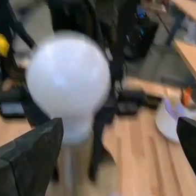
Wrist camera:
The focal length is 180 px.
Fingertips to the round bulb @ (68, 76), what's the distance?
About 1.8 inches straight-line.

